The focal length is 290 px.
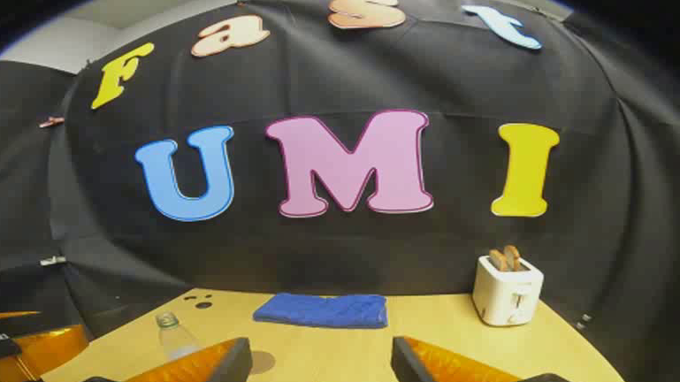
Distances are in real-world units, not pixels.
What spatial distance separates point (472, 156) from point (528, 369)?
1.868 feet

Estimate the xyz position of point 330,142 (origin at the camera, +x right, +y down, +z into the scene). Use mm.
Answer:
(-23, -139, 707)

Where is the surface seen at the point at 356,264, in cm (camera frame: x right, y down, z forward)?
(4.8, 22.7, 74.7)

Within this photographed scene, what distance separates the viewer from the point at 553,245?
2.119 ft

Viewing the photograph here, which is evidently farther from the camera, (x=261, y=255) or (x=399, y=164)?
(x=261, y=255)

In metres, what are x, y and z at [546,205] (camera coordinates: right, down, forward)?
(0.575, 0.014, 0.635)

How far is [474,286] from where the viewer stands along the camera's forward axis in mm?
724

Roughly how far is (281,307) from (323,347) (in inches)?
8.36

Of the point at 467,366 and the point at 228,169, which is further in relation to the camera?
the point at 228,169

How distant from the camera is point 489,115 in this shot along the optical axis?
2.095ft

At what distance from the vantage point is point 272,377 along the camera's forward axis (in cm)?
41.6

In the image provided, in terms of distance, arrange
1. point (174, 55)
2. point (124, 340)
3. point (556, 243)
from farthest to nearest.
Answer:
point (174, 55), point (556, 243), point (124, 340)

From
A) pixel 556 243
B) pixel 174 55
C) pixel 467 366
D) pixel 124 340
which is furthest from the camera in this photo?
pixel 174 55

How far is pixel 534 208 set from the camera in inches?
25.42

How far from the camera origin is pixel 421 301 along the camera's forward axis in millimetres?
737

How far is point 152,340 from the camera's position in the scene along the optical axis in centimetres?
47.8

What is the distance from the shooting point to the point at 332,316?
2.118 ft

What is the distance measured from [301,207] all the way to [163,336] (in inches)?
19.51

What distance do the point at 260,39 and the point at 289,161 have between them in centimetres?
42.4

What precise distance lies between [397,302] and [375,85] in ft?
2.201

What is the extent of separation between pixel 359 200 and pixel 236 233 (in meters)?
0.362

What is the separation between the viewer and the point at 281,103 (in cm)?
70.4
